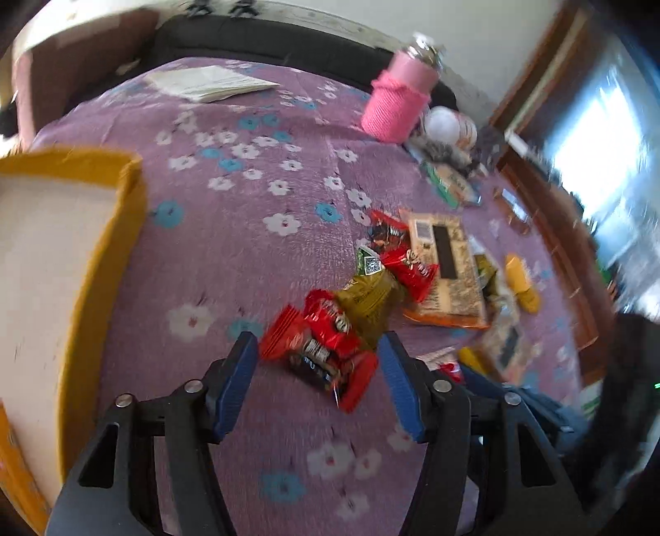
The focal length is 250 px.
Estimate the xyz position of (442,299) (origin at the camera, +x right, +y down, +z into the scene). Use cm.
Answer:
(8.9, 2.1, 16.7)

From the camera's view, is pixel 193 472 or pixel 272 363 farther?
pixel 272 363

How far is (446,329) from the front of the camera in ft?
0.605

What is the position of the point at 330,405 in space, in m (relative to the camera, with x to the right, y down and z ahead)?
(0.007, 0.074, 0.126)

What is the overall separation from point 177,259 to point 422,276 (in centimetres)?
16.1

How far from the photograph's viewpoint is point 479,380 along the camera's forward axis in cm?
13.5

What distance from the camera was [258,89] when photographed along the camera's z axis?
31.6cm

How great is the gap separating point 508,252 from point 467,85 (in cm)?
160.2

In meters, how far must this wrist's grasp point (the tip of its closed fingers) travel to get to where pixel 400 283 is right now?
0.071

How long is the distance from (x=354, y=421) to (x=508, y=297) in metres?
0.211

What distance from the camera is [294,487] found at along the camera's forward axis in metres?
0.094

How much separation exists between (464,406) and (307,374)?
0.275 ft

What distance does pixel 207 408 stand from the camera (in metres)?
0.065

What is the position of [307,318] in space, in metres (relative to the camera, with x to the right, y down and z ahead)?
(-0.006, 0.025, 0.133)

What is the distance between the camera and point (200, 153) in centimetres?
20.0

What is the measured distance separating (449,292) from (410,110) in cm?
27.2

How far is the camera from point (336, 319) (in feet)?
0.423

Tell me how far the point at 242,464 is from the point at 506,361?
21.1cm

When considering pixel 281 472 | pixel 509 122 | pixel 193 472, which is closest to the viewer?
pixel 193 472

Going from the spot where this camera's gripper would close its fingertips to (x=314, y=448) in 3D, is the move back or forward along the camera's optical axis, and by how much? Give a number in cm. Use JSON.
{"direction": "back", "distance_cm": 2.0}

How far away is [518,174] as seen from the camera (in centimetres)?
88.4

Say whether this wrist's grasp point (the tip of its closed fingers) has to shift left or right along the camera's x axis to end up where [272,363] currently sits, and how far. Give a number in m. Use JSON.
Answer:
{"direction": "left", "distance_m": 0.024}

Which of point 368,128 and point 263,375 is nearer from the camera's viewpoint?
point 263,375

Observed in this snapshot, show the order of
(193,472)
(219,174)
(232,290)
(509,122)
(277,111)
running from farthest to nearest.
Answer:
(509,122)
(277,111)
(219,174)
(232,290)
(193,472)

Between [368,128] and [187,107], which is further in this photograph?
[368,128]

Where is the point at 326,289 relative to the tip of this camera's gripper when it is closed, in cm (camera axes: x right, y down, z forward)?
(0.6, -2.2, 3.7)

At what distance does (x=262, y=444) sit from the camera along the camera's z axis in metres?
0.103
